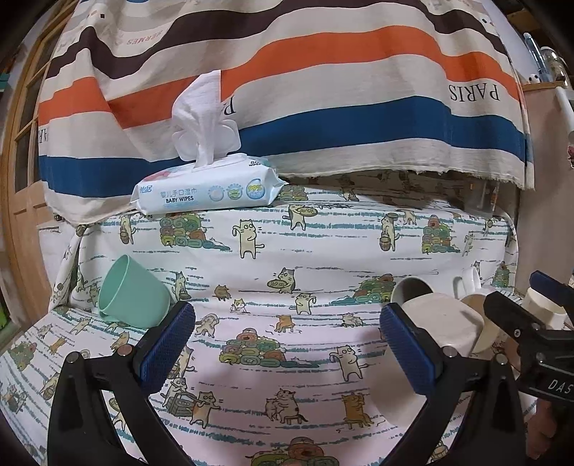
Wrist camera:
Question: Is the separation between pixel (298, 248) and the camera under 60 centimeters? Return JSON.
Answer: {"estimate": true}

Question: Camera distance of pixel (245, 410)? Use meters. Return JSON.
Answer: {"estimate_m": 0.153}

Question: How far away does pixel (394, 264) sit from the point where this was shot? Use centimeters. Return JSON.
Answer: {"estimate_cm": 30.4}

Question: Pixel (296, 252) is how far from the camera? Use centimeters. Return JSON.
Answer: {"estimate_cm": 29.1}

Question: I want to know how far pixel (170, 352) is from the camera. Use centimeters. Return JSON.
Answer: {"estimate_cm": 7.8}

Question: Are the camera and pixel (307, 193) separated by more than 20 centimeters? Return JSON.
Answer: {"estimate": true}

